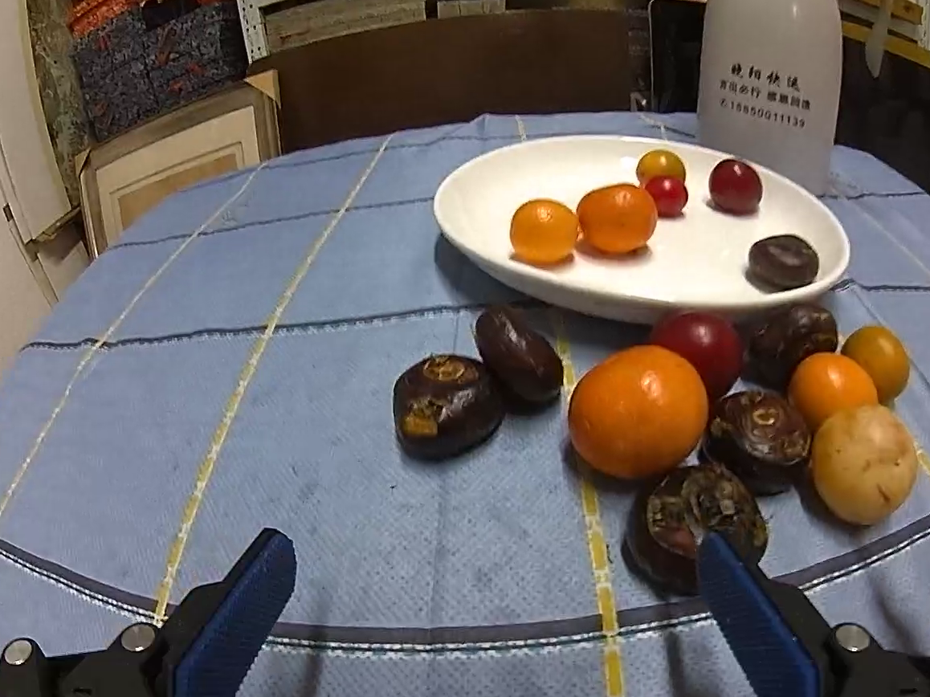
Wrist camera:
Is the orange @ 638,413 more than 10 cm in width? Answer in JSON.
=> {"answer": false}
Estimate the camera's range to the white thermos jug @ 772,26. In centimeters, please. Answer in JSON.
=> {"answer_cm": 26.7}
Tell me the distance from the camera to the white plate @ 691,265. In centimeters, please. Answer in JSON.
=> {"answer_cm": 26.1}
